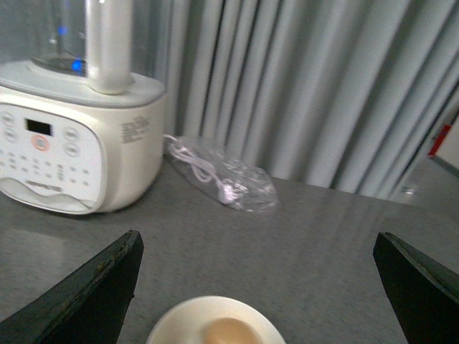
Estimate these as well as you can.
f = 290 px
Question: how far is the egg off the gripper centerline, left or right, in inches? Digits only. Count right as positive.
Answer: -0.5

Question: From the fingertips, how far forward (along the gripper axis) is the egg, in inches? Digits only.
Answer: 2.8

